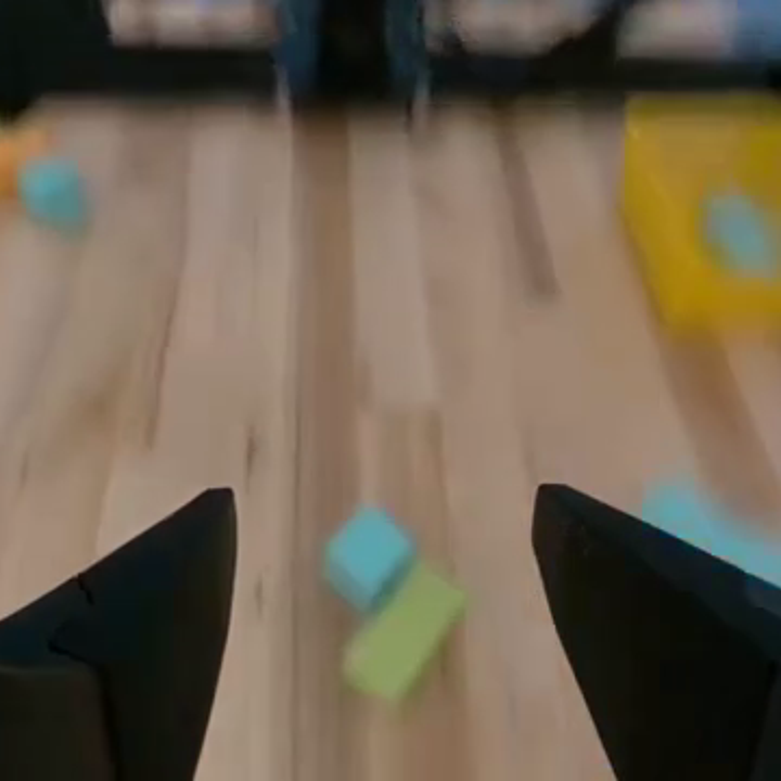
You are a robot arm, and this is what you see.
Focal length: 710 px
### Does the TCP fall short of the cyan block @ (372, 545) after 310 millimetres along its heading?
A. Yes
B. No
B.

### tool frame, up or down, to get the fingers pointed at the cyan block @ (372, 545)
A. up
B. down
B.

